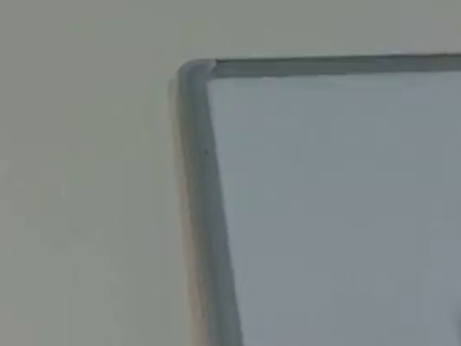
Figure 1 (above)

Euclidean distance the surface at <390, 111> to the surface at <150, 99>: 5 inches
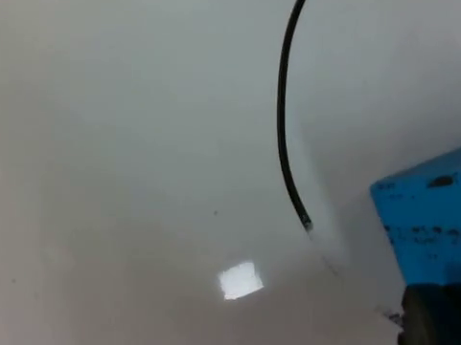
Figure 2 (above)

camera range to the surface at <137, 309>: 5 inches
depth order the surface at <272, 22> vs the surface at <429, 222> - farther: The surface at <272, 22>
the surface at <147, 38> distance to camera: 6 inches
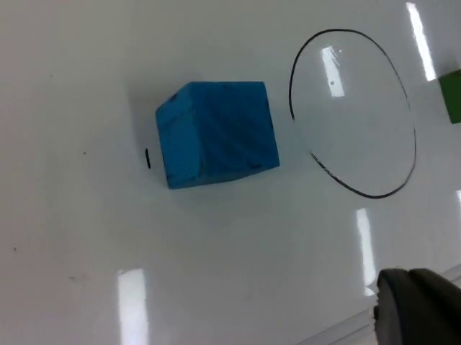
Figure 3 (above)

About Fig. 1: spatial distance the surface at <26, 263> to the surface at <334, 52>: 10 inches
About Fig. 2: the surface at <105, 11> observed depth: 6 inches
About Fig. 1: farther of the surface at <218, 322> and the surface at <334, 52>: The surface at <334, 52>
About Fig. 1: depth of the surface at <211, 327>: 20 inches
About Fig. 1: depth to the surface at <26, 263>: 20 inches
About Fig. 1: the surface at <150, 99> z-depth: 24 inches
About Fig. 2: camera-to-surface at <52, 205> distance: 5 inches
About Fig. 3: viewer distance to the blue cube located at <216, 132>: 9 inches
